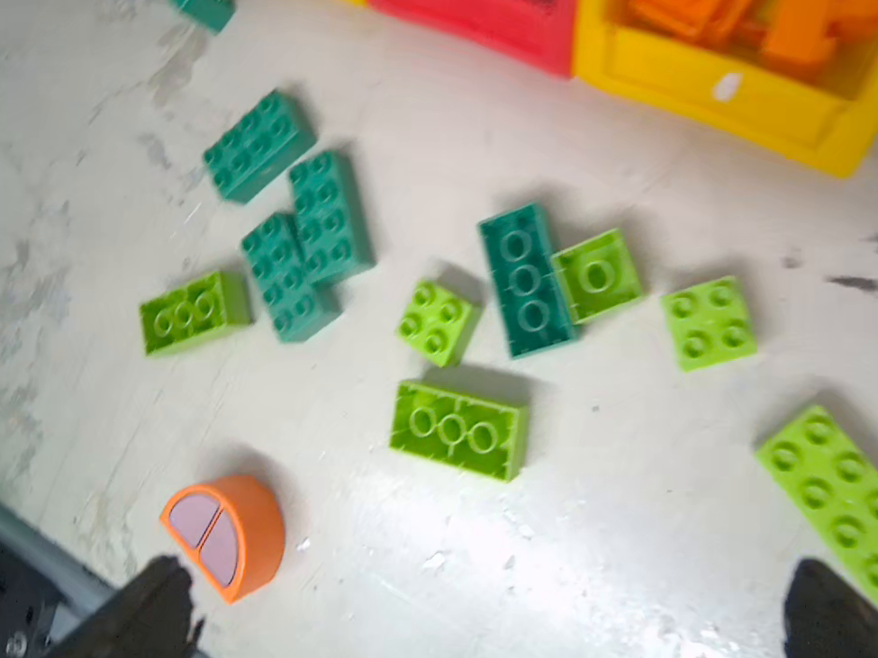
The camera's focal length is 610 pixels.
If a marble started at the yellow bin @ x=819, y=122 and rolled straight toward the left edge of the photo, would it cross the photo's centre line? yes
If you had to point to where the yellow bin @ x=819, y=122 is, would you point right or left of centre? right
